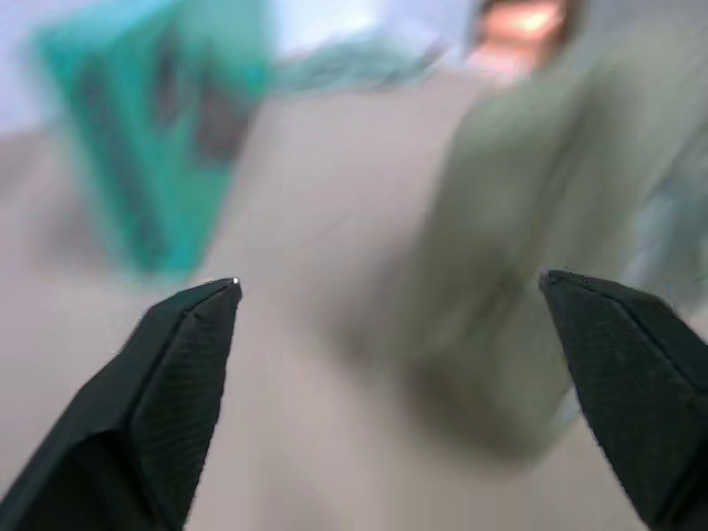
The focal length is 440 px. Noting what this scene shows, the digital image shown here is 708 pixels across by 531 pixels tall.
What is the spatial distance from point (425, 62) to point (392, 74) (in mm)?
77

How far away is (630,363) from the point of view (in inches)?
2.79

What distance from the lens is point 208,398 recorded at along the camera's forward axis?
8.0 cm

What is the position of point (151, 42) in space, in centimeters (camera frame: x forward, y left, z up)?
(24.5, 11.5, 12.7)

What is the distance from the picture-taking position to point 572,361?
0.091 metres

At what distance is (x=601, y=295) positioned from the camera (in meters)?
0.080

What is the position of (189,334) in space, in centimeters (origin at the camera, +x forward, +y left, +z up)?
(7.3, 2.8, -1.2)

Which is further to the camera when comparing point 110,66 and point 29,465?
point 110,66

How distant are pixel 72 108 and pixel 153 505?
0.223m

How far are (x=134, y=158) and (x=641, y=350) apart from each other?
0.825 ft

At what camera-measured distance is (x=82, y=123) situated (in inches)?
8.74

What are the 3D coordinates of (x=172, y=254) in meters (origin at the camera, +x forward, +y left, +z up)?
(0.298, 0.125, 0.008)

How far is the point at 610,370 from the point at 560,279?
0.027m

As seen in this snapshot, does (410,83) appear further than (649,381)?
Yes

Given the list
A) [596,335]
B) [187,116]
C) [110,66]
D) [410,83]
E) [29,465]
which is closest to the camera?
[29,465]

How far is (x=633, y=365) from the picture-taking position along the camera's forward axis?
0.070m

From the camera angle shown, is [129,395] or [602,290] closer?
[129,395]

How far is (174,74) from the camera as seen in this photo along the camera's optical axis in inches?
10.92

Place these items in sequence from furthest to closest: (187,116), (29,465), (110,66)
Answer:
(187,116) → (110,66) → (29,465)

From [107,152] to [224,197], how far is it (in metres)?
0.155

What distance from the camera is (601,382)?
7.9 cm

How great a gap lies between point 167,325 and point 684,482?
0.262 feet

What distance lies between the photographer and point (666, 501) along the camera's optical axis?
6.3 cm
